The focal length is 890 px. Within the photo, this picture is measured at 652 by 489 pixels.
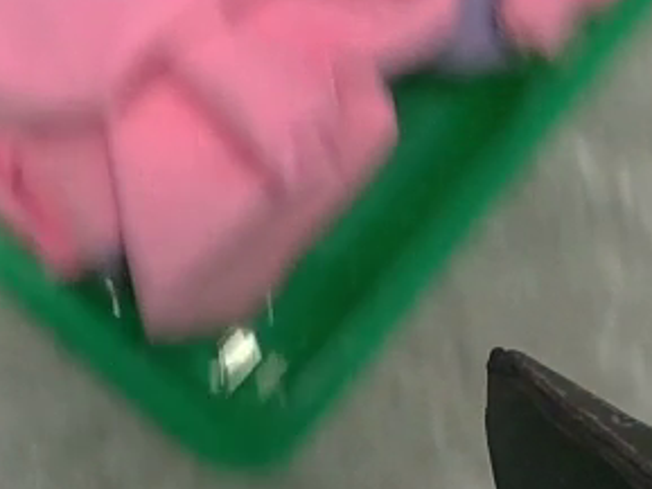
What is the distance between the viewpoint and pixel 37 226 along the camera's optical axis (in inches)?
8.43

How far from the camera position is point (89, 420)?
0.27 metres

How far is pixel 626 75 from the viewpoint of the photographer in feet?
1.09

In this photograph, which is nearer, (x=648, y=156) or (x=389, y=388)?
(x=389, y=388)

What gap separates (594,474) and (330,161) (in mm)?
141

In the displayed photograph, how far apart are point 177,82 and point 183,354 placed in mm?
87

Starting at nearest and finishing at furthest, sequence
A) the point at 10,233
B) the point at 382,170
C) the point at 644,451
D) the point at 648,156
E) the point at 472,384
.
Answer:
the point at 644,451
the point at 10,233
the point at 382,170
the point at 472,384
the point at 648,156

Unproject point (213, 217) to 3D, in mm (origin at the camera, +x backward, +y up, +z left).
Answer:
(-222, 7, 29)

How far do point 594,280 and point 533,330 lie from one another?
3.0 cm

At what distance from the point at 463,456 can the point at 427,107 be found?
120mm

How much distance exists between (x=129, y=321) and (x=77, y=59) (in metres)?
0.07

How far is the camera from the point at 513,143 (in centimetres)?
24.9

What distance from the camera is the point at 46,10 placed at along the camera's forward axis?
8.21 inches

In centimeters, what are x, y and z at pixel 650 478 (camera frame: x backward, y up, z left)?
(-9.1, -2.4, -3.3)

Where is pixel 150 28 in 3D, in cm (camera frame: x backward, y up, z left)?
(-21.2, 5.2, 4.3)

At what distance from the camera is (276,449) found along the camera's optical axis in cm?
22.0

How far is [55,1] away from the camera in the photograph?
209mm

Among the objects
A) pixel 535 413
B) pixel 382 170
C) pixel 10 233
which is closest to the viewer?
pixel 535 413

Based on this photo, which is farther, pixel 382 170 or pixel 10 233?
pixel 382 170

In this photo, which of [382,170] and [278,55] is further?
[382,170]

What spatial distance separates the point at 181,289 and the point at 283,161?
42mm

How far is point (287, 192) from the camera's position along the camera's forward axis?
0.744ft

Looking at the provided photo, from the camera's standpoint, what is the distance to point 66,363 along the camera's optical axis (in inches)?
10.71
